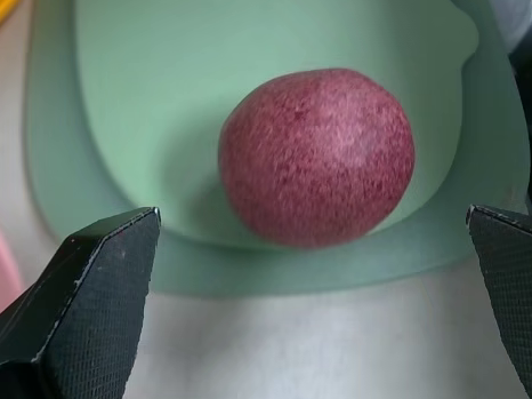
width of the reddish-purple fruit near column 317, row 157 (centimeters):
6
